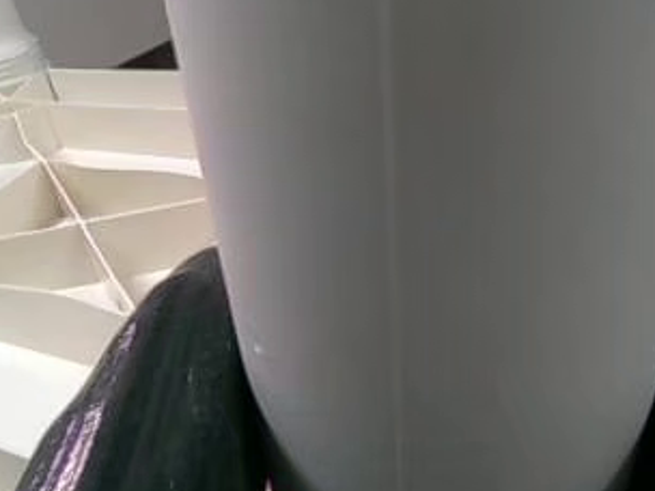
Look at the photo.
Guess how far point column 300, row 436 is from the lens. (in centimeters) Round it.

7 cm.

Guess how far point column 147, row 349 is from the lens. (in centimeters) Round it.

7 cm.

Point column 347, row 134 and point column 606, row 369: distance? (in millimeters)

24 mm.

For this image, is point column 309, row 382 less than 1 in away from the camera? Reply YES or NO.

NO.

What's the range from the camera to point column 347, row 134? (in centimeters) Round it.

5 cm.

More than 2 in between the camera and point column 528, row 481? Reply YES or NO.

YES.

